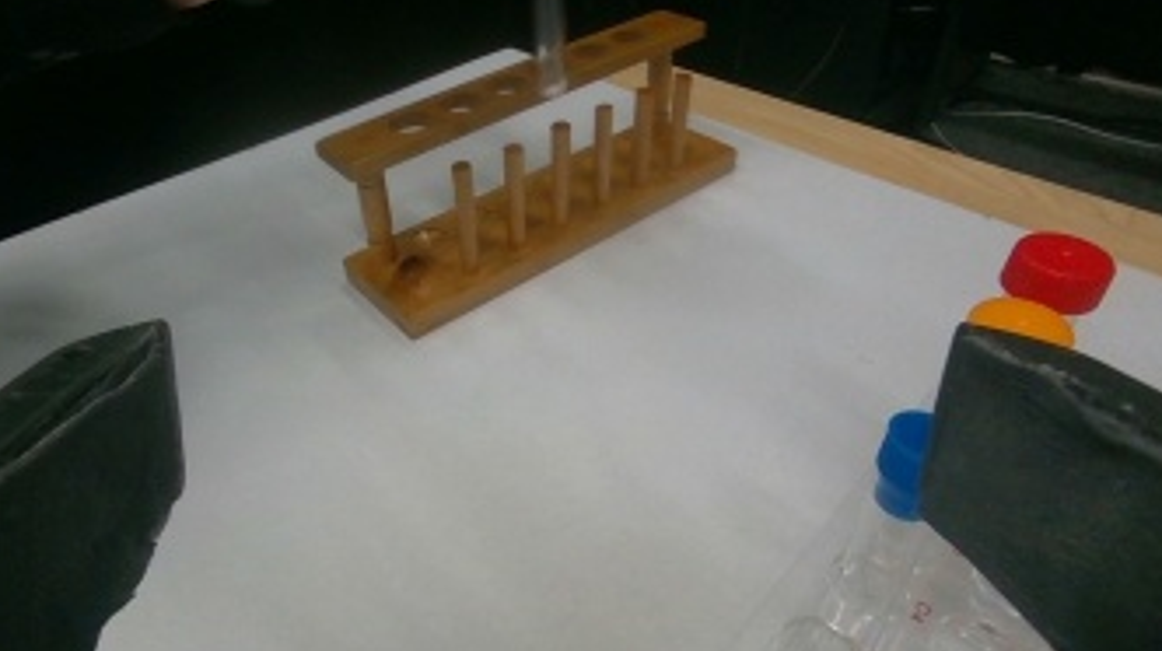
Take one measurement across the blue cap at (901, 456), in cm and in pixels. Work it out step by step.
Physical span ≈ 2.3 cm
Edge pixels: (893, 517), (909, 410)
Span in the image = √((909 − 893)² + (517 − 410)²) = 108 px
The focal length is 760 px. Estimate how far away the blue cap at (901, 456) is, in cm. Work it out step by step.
Depth = focal length × physical span / span in the image = 760 × 2.3 / 108 = 16.2 cm
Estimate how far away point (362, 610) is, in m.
0.26
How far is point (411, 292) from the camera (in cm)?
38.0
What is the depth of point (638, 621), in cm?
25.2
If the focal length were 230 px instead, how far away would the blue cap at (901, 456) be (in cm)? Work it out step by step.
Depth = focal length × physical span / span in the image = 230 × 2.3 / 108 = 4.9 cm
